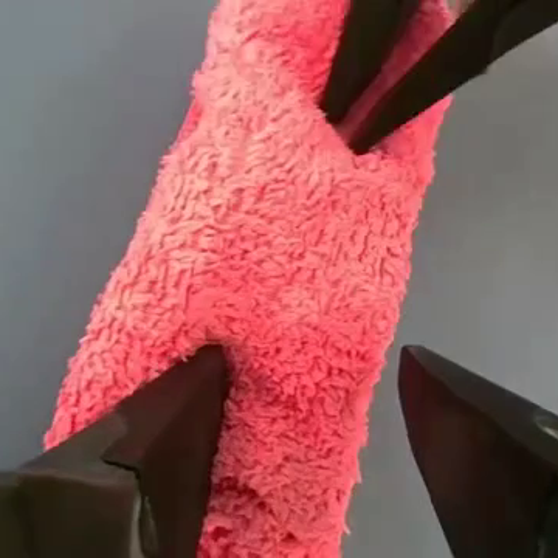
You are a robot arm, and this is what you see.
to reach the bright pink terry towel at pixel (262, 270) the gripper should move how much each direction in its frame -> Left 0.4 inches, up 0.8 inches and forward 0.2 inches.
